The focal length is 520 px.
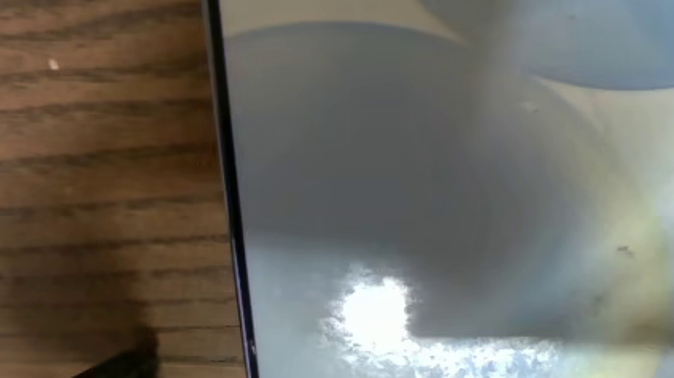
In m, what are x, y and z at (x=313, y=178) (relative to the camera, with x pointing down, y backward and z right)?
(-0.002, -0.079, -0.003)

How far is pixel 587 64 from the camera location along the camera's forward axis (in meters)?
0.066

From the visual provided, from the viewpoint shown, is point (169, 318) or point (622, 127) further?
point (169, 318)

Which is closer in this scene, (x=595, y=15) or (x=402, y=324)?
(x=595, y=15)

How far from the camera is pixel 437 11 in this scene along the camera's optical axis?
6.8 cm

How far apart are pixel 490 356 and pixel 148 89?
70 mm

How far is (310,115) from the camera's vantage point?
75 mm

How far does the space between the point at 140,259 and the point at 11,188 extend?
0.073 ft

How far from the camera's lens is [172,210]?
0.087 metres

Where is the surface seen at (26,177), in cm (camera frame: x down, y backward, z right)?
(-0.2, -8.7, -4.8)

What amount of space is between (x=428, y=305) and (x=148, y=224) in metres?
0.048

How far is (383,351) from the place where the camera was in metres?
0.091

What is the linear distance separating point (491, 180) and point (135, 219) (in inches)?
2.25

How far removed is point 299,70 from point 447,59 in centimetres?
2.0

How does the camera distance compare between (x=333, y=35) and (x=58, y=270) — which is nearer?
(x=333, y=35)

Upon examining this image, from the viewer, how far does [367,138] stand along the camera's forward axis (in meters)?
0.075

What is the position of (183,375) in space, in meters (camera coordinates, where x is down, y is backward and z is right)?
(0.035, -0.100, -0.028)

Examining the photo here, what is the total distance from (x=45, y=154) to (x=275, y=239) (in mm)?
37

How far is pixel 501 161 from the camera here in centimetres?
7.2

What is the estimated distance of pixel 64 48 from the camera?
0.257 ft

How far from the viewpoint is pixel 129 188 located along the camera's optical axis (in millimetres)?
86
